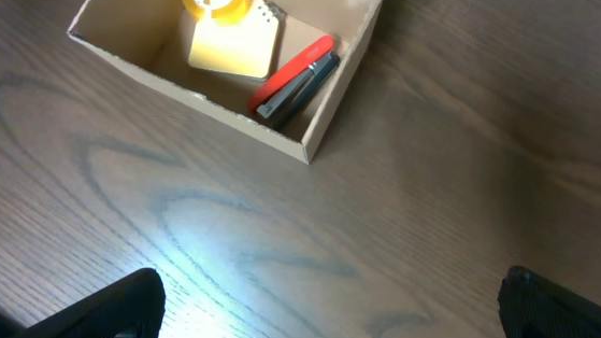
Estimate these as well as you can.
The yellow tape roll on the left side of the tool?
yes

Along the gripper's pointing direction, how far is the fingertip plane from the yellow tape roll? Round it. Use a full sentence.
The approach-axis offset between the TCP and the yellow tape roll is 30 cm.

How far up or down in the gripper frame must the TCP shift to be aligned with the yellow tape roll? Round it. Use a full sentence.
To bring the jaws onto the yellow tape roll vertically in the wrist view, the gripper should travel 8 cm up.

